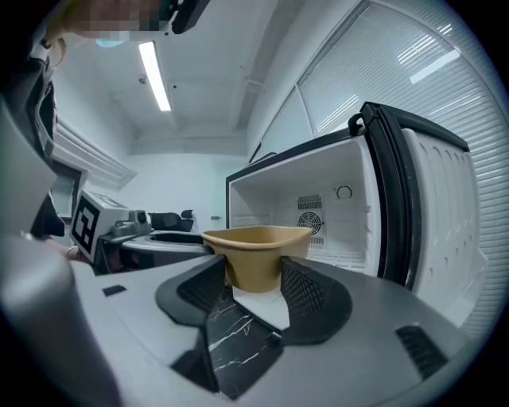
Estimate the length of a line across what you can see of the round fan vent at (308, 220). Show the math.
Physical size ≈ 7.9 cm
Endpoints: (300, 215), (320, 228)
Apparent size = √((320 - 300)² + (228 - 215)²) = 24 px
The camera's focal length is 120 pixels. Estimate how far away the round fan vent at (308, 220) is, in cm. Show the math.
Depth = focal length · physical size / apparent size = 120 · 7.9 / 24 = 39.5 cm
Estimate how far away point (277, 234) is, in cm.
17.8
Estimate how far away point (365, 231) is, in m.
0.26
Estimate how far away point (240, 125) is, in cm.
282.7
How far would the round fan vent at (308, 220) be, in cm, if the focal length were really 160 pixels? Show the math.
Depth = focal length · physical size / apparent size = 160 · 7.9 / 24 = 52.7 cm
